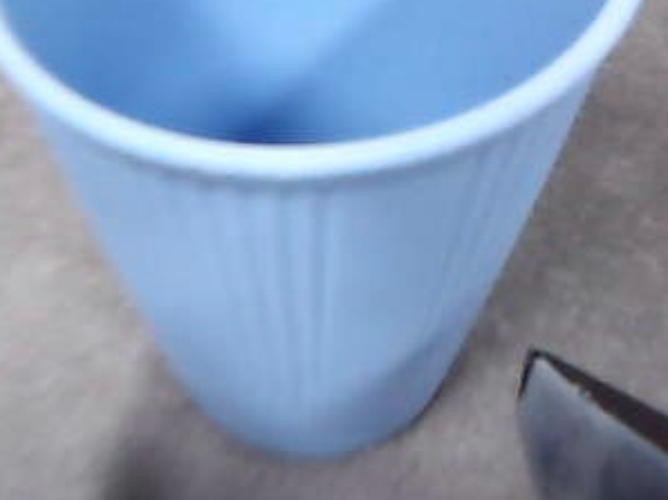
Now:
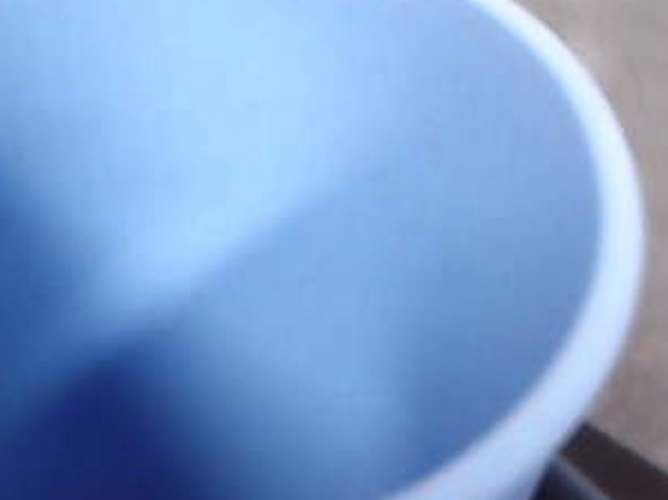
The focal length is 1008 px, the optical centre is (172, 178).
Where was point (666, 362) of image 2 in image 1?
[613, 79]
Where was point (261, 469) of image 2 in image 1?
hidden
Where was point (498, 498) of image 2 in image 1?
on the gripper
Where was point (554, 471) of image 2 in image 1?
on the gripper
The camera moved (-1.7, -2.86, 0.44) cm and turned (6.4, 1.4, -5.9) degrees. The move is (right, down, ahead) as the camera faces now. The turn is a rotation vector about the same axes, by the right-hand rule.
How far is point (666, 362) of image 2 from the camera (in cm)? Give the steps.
In image 1: (613, 79)
Lens distortion: small
With the camera's turn undone = (613, 79) rotated by (-6.4, -1.4, 5.9) degrees = (585, 236)
Disparity in y = 236 − 362 = -126 px
Pixels from centre = 236 − 178 = 58 px
Depth = (focal length × move down − pixels from centre × move ahead) ÷ disparity = (1008 × (-2.86) − 58 × 0.44) ÷ (-126) = (-2882.88 − 25.52) ÷ (-126) = -2908.4 ÷ (-126) = 23.1 cm
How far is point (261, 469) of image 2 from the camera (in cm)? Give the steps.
In image 1: hidden, so can't triangulate
Depth ≈ 14.6 cm
